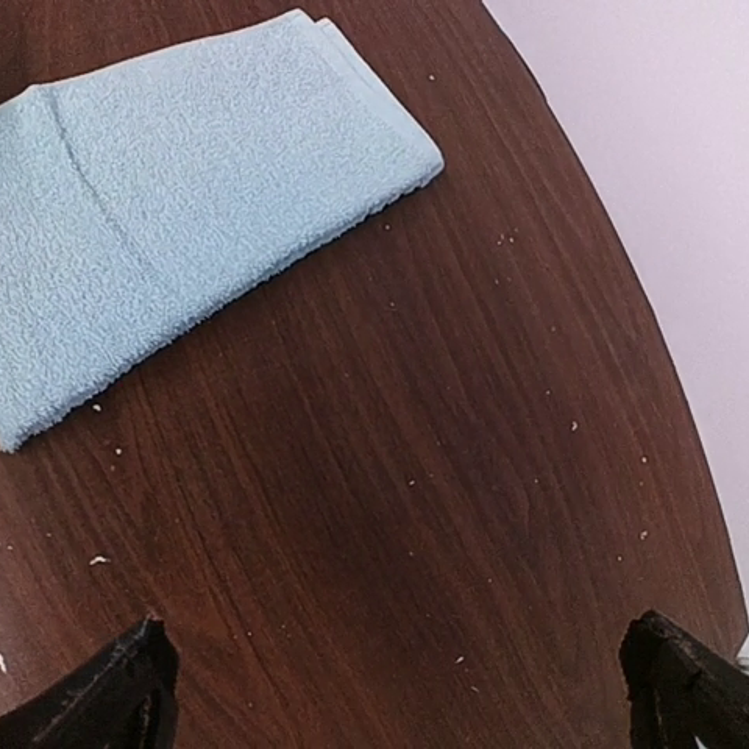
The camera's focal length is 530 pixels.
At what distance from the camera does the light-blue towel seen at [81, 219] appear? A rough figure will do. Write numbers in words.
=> Two hundred twelve millimetres.
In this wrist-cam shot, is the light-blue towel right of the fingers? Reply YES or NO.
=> NO.
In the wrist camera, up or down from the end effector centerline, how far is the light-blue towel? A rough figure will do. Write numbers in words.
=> Up sixty-seven millimetres.
